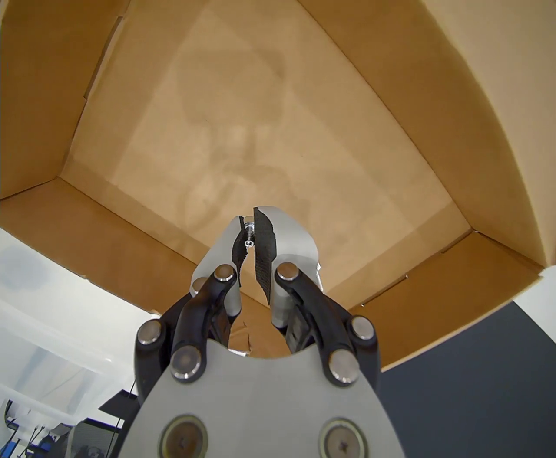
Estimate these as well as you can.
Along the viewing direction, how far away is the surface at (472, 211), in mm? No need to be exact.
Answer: 153 millimeters, roughly.
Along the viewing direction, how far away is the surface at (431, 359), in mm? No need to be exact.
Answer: 378 millimeters, roughly.
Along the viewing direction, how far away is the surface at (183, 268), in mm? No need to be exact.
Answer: 191 millimeters, roughly.
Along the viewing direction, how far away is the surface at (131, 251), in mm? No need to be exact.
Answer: 166 millimeters, roughly.
